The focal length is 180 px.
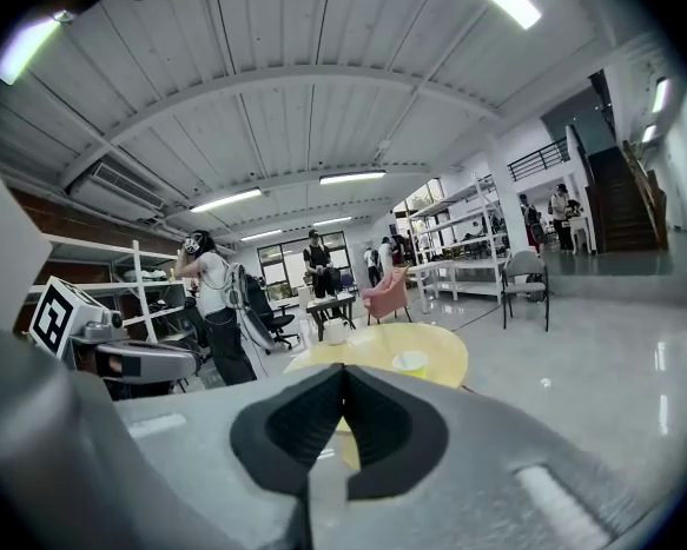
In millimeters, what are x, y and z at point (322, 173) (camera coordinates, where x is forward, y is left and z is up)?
(3006, 381, 1856)

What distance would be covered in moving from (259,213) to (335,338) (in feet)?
14.903

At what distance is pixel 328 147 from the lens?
2.440 metres

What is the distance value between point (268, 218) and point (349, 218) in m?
2.313

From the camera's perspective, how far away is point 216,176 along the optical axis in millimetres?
2252

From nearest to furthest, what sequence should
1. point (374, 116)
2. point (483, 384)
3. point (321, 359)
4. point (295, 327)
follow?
1. point (321, 359)
2. point (483, 384)
3. point (374, 116)
4. point (295, 327)

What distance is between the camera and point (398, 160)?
3.212 metres

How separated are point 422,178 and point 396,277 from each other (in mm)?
2935

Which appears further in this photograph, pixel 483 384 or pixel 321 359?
pixel 483 384

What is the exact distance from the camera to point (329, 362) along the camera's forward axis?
572 millimetres

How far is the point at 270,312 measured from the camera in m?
2.875

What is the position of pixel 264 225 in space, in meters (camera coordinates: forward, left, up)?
(4.663, 2.206, 1.396)

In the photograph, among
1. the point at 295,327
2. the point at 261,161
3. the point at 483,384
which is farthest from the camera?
the point at 295,327

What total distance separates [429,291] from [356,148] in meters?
3.390

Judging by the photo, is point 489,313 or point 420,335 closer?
point 420,335

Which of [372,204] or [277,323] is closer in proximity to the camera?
[277,323]

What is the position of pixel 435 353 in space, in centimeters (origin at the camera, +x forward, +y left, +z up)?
(46.3, -26.9, -22.9)

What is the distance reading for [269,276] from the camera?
15.725 ft

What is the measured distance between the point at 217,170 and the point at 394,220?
15.298ft

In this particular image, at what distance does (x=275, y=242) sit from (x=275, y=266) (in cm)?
71.6

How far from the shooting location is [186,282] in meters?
2.625

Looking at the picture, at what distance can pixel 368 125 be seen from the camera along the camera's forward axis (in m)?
2.079

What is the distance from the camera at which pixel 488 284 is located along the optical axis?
2.707 metres
